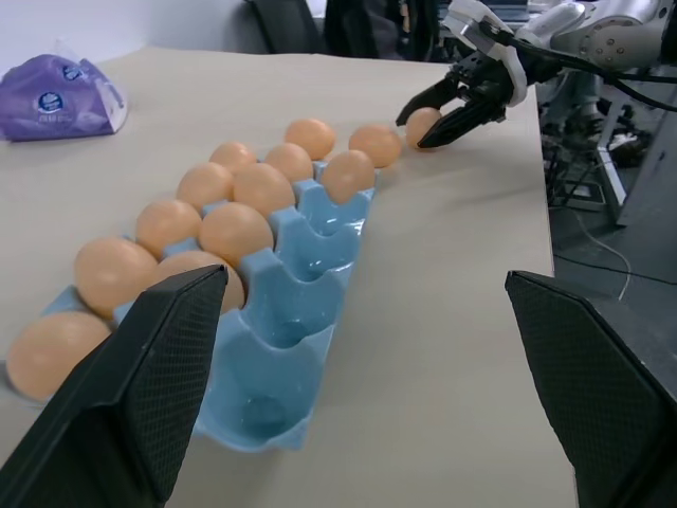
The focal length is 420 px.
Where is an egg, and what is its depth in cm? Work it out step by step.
Position in the image: (113, 267)
Opposite edges: (83, 298), (137, 244)
Size in pixels = √((137 - 83)² + (298 - 244)²) = 76 px
True size ≈ 3.7 cm
Distance = focal length · true size / size in pixels = 420 · 3.7 / 76 = 20.4 cm
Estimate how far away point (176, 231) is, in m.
0.238
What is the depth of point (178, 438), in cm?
7.3
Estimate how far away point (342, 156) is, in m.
0.309
